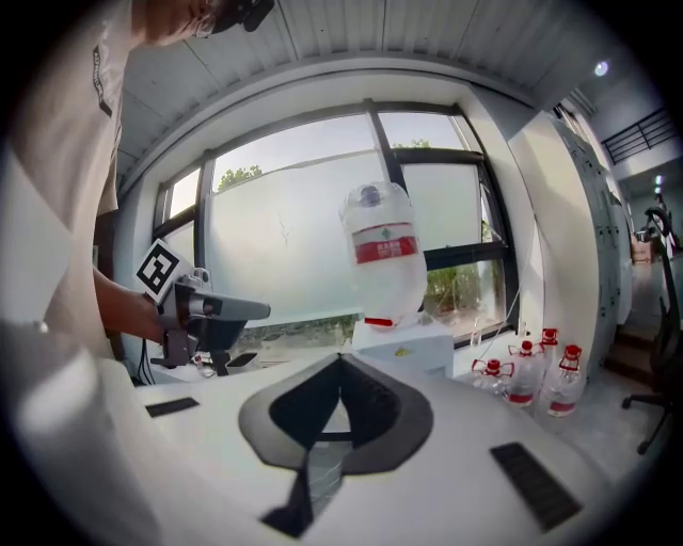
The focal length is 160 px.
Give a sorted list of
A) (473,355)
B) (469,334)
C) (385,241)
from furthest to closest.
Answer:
(469,334) > (473,355) > (385,241)

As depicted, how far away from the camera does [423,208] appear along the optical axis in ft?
3.653

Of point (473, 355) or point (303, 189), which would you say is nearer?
point (473, 355)

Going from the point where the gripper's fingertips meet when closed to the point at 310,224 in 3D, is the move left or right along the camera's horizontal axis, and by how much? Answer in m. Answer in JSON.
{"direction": "left", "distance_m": 0.235}

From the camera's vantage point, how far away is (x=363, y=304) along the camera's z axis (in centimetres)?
51.6

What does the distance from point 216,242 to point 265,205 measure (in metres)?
0.577

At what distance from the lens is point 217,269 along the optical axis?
1.210 m

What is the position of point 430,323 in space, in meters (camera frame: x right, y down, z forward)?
(0.288, 0.167, 0.479)

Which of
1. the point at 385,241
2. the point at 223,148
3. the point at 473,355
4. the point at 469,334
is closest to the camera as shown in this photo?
the point at 385,241

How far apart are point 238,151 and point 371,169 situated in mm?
1335

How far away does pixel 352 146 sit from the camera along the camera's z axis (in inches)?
44.64

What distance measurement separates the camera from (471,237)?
1109 mm

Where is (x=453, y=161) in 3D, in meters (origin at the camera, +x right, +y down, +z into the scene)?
(0.916, -0.928, 1.030)

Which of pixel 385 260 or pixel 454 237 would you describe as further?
pixel 454 237

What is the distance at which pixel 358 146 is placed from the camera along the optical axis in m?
1.131

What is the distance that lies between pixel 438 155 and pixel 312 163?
3.338ft

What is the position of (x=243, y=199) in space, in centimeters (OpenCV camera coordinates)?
(-85.4, -62.8, 119.4)

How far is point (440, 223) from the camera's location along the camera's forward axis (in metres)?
1.115

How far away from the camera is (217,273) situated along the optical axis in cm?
121.1

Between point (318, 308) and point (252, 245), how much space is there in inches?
28.60

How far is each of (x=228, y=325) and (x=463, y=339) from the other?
55.44 inches

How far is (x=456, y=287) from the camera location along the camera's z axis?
133.0 centimetres

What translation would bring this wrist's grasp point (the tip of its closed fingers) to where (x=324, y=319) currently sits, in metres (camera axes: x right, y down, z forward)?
(-0.133, 0.311, 1.116)

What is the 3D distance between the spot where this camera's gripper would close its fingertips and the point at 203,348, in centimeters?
21.8

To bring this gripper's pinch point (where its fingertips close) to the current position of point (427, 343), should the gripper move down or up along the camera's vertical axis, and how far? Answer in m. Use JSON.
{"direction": "down", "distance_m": 0.145}

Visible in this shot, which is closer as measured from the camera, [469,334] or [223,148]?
[469,334]

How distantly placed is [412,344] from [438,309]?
115.1 cm
